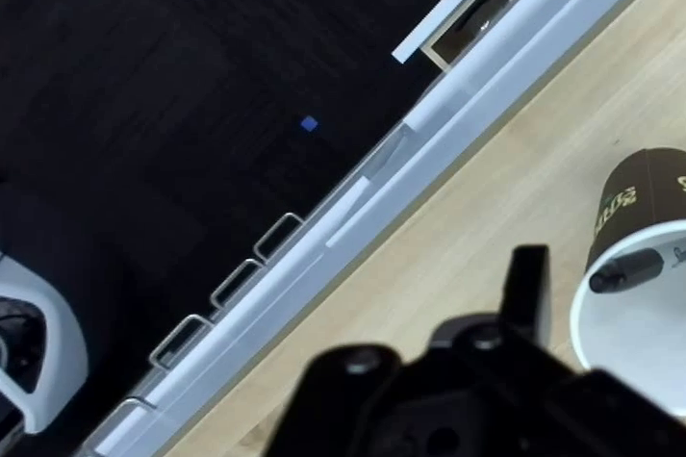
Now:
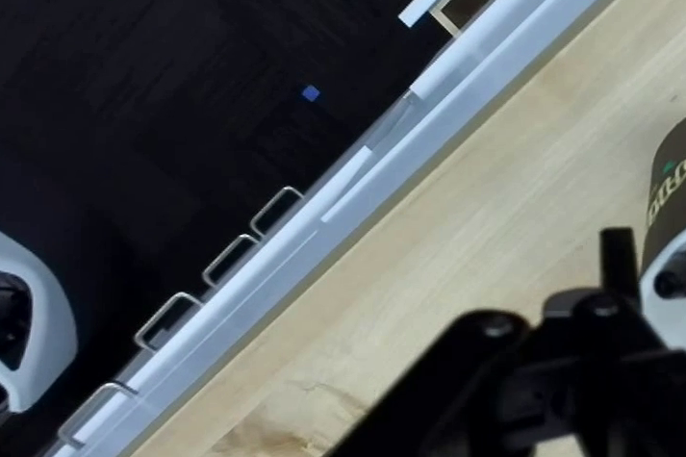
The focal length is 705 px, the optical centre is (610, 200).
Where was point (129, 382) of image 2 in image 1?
[147, 397]
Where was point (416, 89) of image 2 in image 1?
[408, 122]
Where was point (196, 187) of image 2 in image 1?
[200, 214]
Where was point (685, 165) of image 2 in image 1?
[618, 198]
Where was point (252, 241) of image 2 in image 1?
[257, 265]
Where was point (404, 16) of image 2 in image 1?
[397, 54]
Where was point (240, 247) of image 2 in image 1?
[245, 271]
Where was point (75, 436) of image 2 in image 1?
[97, 449]
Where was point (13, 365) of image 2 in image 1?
[29, 388]
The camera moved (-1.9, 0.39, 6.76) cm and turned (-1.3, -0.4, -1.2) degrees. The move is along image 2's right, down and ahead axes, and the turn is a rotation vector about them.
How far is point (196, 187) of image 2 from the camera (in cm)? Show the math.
Same point in image 1: (200, 214)
Lens distortion: small
Corrected for the turn = (200, 214) rotated by (1.3, 0.4, 1.2) degrees = (207, 189)
Parallax in x = 207 - 196 = 11 px
Pixels from centre = 207 - 610 = -403 px
Depth = (focal length · move right - pixels from centre · move ahead) / parallax = (705 · (-1.9) - (-403) · 6.76) / 11 = (-1339.5 - (-2724.28)) / 11 = 1384.78 / 11 = 125.9 cm
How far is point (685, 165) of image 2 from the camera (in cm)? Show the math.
Same point in image 1: (618, 198)
Lens distortion: small
Corrected for the turn = (618, 198) rotated by (1.3, 0.4, 1.2) degrees = (623, 182)
Parallax in x = 623 - 685 = -62 px
Pixels from centre = 623 - 610 = 13 px
Depth = (focal length · move right - pixels from centre · move ahead) / parallax = (705 · (-1.9) - 13 · 6.76) / (-62) = (-1339.5 - 87.88) / (-62) = -1427.38 / (-62) = 23.0 cm
